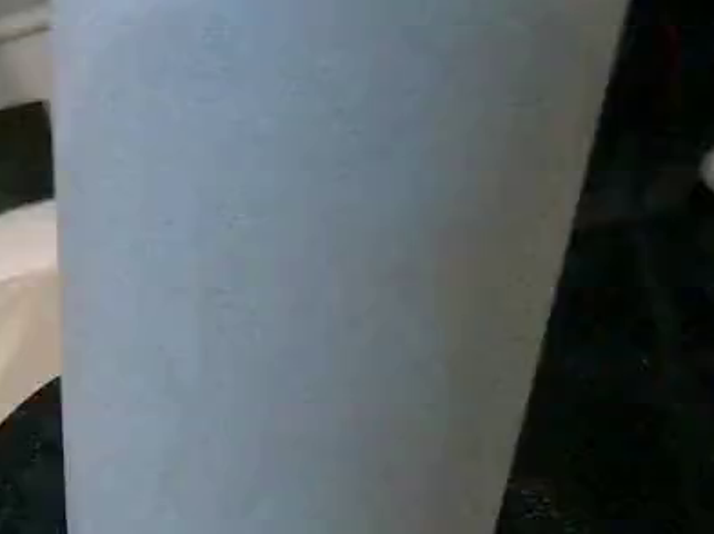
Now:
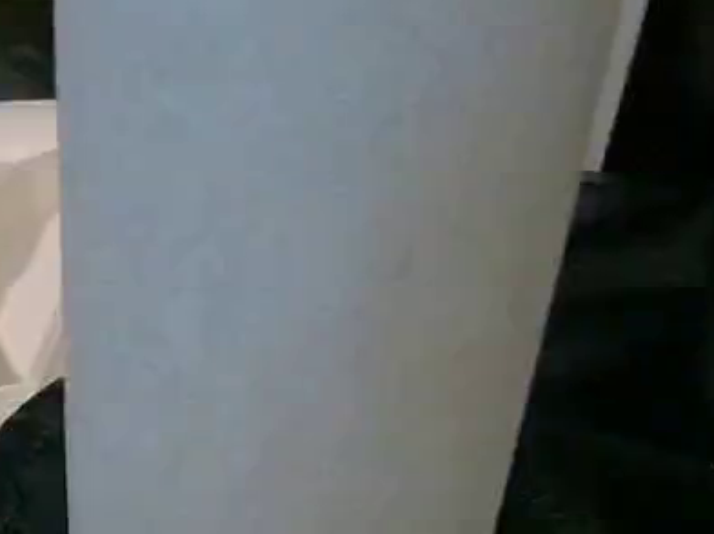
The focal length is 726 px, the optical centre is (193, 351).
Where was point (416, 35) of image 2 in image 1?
out of view
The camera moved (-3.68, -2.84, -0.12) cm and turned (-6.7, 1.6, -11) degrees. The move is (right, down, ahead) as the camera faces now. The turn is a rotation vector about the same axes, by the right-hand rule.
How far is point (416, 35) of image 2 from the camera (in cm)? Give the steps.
Same point in image 1: out of view, so can't triangulate
Estimated depth ≈ 4.6 cm
